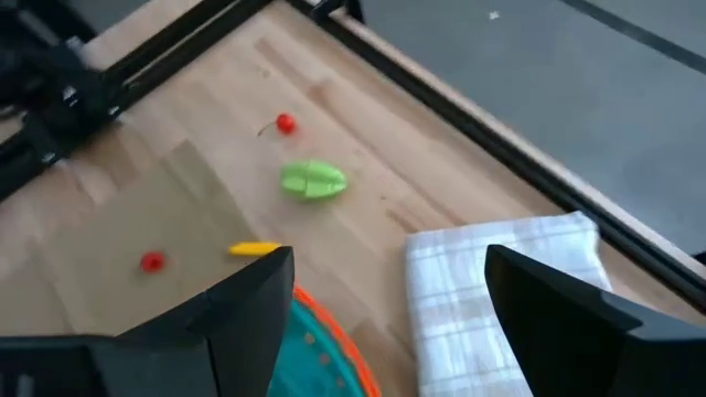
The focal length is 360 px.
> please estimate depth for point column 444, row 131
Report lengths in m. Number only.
0.463
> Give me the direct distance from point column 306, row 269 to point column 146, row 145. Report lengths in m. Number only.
0.315
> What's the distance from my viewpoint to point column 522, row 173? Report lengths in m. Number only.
0.420
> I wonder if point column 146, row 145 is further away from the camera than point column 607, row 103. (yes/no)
No
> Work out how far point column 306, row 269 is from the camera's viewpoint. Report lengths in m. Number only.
0.416
